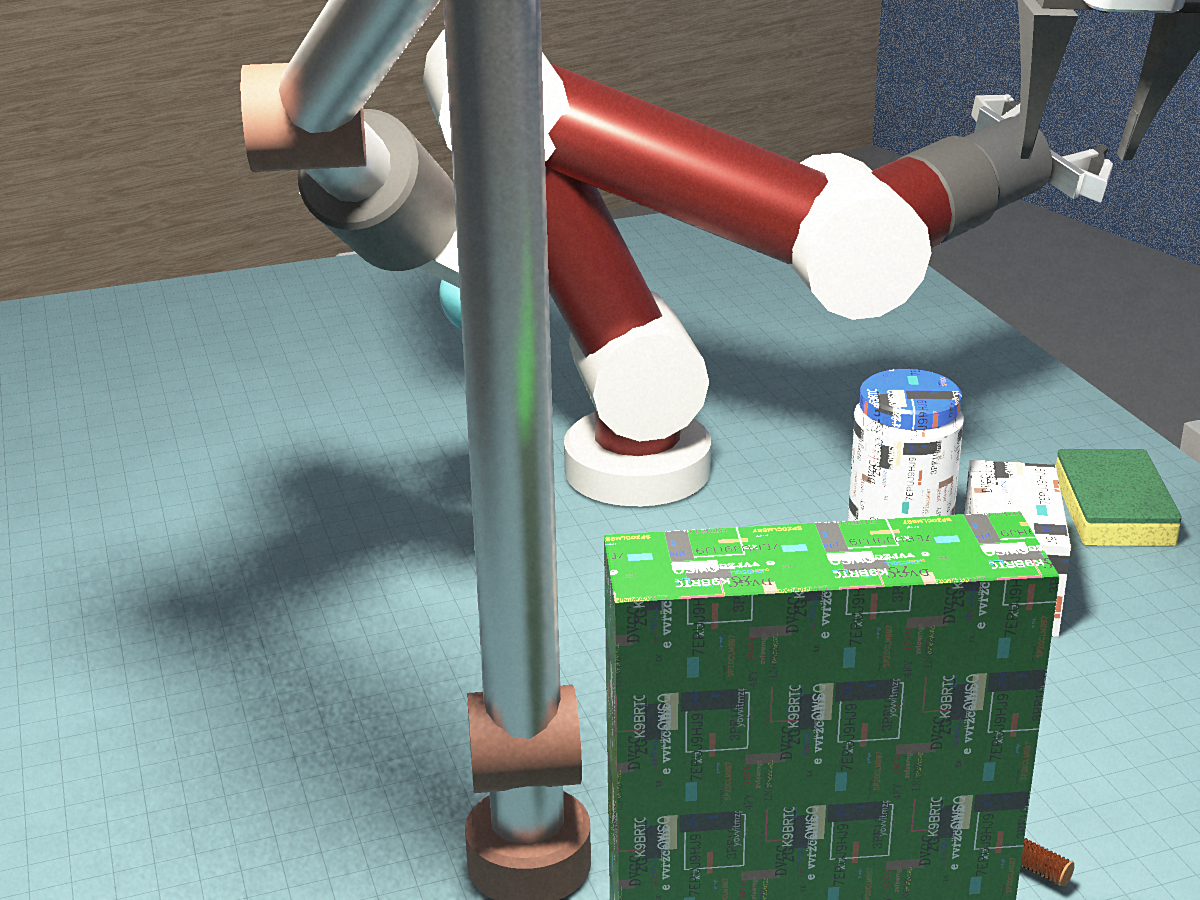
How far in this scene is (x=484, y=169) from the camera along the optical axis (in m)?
0.733

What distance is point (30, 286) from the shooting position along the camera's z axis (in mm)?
3684

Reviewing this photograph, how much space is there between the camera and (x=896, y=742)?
778 millimetres

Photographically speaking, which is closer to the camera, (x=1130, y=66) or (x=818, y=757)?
(x=818, y=757)

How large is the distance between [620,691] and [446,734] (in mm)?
343

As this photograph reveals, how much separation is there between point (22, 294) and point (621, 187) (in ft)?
9.217

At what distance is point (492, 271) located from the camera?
0.757m

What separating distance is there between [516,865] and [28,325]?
95.4 centimetres

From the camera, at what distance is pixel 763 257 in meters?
1.770

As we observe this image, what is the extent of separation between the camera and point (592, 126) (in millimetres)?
1161

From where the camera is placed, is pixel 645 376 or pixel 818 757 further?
pixel 645 376

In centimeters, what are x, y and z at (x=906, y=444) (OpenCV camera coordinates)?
(20.8, -0.4, 114.5)

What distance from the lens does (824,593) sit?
28.94 inches

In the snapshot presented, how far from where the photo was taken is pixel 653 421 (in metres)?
1.288

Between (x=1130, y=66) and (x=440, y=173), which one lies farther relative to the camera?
(x=1130, y=66)

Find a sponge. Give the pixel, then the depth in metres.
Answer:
(1117,498), 1.265 metres

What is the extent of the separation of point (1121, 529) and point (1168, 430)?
7.354 ft

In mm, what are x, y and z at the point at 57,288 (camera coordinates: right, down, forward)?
(-1195, -356, 3721)
